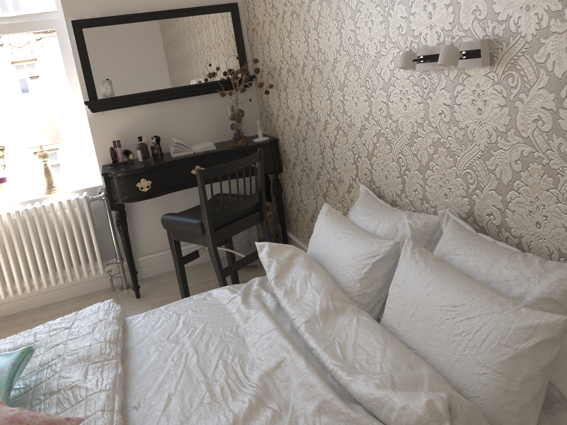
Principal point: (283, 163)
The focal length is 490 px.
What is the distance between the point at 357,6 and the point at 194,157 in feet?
4.88

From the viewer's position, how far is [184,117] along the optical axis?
10.8 feet

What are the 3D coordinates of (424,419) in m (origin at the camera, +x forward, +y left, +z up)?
(0.91, -0.26, -0.47)

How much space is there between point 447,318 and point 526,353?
0.67 ft

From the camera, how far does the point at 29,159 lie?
325 cm

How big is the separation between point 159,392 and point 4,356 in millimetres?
446

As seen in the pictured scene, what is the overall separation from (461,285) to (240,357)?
2.16 ft

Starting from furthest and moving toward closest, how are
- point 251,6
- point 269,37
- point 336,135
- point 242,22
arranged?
point 242,22
point 251,6
point 269,37
point 336,135

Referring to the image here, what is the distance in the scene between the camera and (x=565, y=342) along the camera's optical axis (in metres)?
1.05

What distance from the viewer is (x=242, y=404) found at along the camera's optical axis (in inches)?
46.9

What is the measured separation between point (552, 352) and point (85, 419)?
3.45ft

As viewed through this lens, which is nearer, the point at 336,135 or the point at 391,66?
the point at 391,66

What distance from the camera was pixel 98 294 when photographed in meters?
3.20

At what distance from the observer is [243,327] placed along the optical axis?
1.57m

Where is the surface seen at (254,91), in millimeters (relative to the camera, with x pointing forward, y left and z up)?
(3439, 201, 505)

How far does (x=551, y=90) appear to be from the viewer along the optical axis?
1.14m

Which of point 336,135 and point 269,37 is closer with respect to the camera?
point 336,135

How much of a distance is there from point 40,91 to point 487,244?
2714 millimetres

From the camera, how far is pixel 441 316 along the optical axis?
1168 mm

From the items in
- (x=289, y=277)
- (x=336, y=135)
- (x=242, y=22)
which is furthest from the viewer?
(x=242, y=22)

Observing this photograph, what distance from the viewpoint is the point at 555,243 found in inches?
47.9

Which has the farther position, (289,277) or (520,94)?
(289,277)

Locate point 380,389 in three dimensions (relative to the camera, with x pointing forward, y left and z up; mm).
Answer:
(1038, -205, -480)
